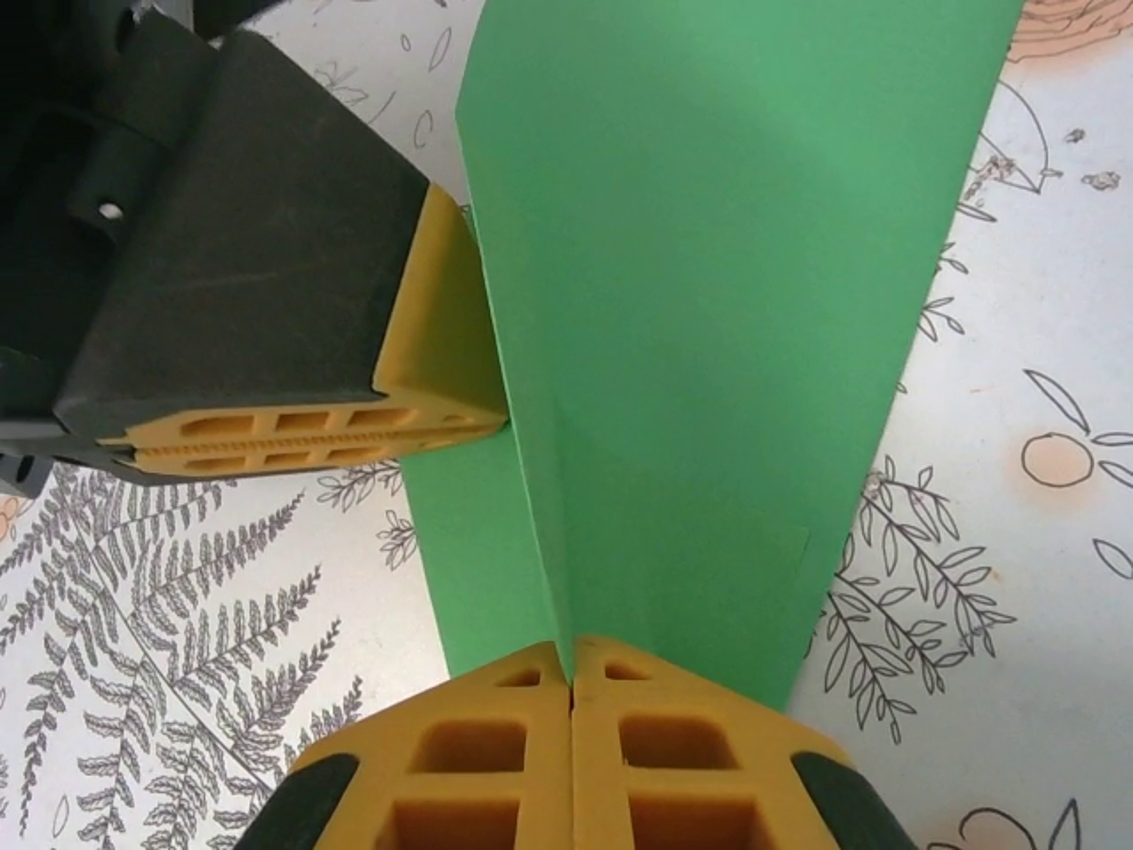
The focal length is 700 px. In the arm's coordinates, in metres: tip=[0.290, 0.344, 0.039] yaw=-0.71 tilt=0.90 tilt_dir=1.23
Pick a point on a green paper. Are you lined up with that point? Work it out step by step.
Green paper: pixel (717, 185)
Spot straight below the gripper: (632, 678)
Error right in the picture ≈ 0.023 m
Error up in the picture ≈ 0.084 m
Picture right, in the arm's axes = (cos(yaw), sin(yaw)) = (cos(-0.71), sin(-0.71)) = (0.758, -0.652)
Picture up, in the arm's axes = (-sin(yaw), cos(yaw)) = (0.652, 0.758)
Move = error right × picture right + error up × picture up = 0.023 × (0.758, -0.652) + 0.084 × (0.652, 0.758) = (0.072, 0.049) m
New position = tip + move = (0.290, 0.344) + (0.072, 0.049) = (0.362, 0.393) m
Distance to move = √(0.072² + 0.049²) = 0.087 m
Lined up (within 0.02 m)? 0.087 ≥ 0.02, so no
